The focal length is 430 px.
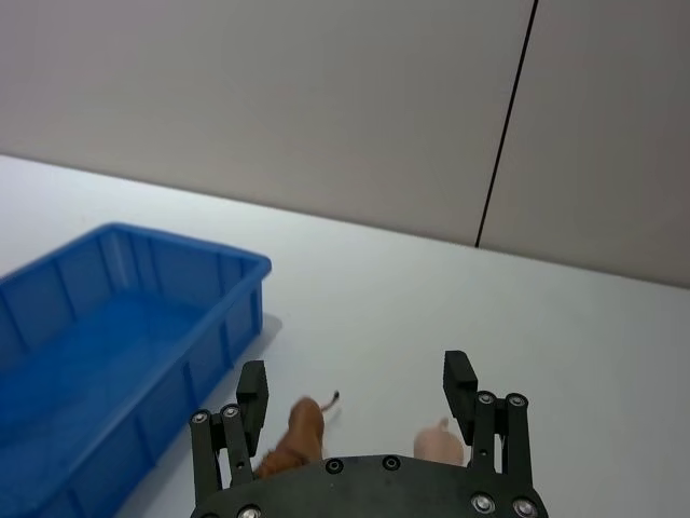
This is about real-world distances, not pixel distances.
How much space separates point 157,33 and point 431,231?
453 mm

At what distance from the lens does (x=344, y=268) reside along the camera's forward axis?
49.8 cm

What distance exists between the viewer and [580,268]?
1.740ft

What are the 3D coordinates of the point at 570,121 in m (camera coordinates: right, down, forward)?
(0.249, -0.150, 0.459)

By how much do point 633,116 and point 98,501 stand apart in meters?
0.558

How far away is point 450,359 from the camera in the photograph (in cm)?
16.3

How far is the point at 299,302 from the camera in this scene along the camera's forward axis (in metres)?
0.434

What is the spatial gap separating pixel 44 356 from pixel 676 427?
1.659 ft

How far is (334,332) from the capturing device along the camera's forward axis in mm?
398

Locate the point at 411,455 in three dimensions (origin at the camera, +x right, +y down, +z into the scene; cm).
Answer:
(4.8, 13.6, 29.2)

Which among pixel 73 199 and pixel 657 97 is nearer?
pixel 657 97

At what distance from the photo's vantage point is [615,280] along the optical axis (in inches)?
19.94

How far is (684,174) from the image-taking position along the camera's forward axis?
17.58 inches

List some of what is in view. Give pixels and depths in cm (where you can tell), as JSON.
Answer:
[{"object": "pig", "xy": [436, 440]}, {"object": "lion", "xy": [302, 430], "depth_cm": 24.6}]

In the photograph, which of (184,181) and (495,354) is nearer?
(495,354)

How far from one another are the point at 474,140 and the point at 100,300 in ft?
1.442

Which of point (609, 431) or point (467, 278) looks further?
point (467, 278)

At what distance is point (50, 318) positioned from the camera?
1.172ft
